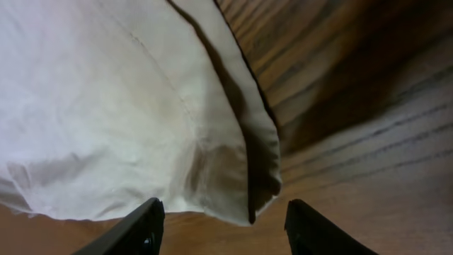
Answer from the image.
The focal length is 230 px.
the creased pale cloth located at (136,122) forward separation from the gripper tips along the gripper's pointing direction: 4.4 cm
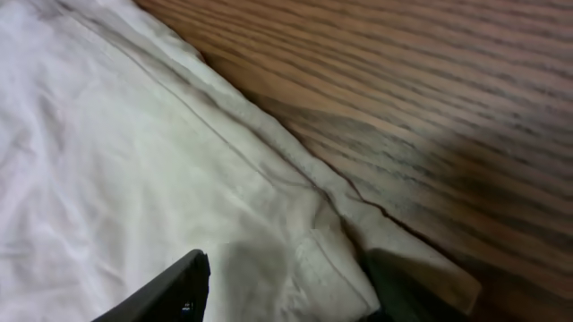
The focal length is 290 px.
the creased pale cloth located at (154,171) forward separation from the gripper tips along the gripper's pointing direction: 5.8 cm
